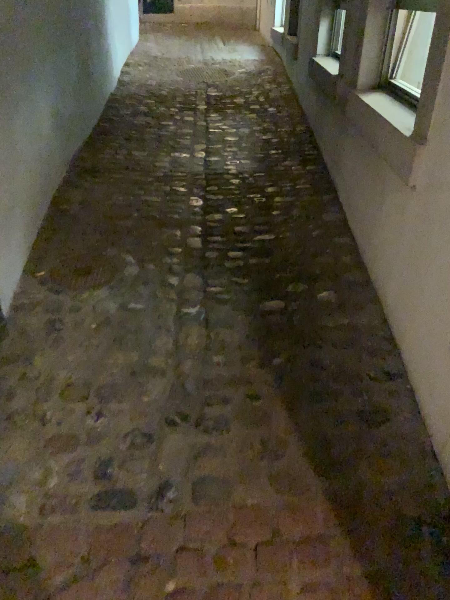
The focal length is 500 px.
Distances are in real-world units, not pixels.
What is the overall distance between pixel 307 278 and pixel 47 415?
1185 millimetres

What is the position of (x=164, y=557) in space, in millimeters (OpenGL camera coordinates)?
(-145, -638, -1203)

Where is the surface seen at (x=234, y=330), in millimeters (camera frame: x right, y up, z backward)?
(39, -141, -1895)

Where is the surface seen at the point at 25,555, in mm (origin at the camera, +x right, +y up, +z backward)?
(-471, -623, -1185)

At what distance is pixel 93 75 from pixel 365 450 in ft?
11.4

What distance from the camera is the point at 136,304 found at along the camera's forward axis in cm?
202

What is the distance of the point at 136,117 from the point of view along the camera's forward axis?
4.12 meters

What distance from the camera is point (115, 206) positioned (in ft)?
8.90

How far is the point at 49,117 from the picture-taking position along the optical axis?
2639 mm

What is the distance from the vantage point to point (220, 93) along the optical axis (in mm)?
4832

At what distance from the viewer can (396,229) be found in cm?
176

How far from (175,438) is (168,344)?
1.39 feet

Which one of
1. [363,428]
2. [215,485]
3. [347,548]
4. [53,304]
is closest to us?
[347,548]

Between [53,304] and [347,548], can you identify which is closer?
[347,548]

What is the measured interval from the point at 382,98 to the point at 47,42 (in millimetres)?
1755

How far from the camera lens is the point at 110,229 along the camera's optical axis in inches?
98.6

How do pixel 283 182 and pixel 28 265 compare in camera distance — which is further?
pixel 283 182

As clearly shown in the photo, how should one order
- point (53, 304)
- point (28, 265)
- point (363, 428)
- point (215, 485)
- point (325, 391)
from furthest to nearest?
1. point (28, 265)
2. point (53, 304)
3. point (325, 391)
4. point (363, 428)
5. point (215, 485)

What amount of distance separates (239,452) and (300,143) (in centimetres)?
269

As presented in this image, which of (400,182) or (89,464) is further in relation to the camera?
(400,182)

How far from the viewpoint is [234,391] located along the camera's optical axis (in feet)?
5.40

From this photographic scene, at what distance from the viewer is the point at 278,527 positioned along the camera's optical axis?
4.13ft

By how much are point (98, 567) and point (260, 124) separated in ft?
11.5
